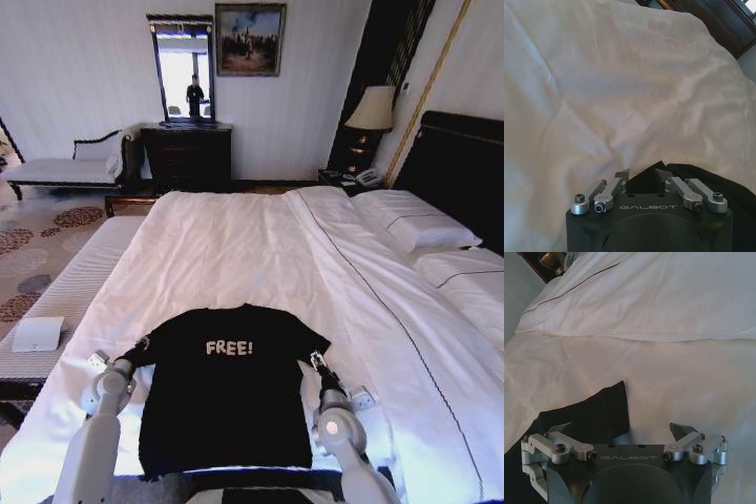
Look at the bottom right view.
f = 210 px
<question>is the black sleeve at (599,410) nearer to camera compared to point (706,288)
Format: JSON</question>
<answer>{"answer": false}</answer>
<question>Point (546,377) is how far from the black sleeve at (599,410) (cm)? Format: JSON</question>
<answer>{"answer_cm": 26.9}</answer>
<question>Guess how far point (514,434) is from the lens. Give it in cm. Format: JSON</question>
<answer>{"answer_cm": 42.8}</answer>
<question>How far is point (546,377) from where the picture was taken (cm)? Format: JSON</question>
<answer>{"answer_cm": 50.5}</answer>
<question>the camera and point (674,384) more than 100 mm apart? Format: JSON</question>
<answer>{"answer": true}</answer>
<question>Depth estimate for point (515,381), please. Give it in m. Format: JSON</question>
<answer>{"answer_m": 0.615}</answer>
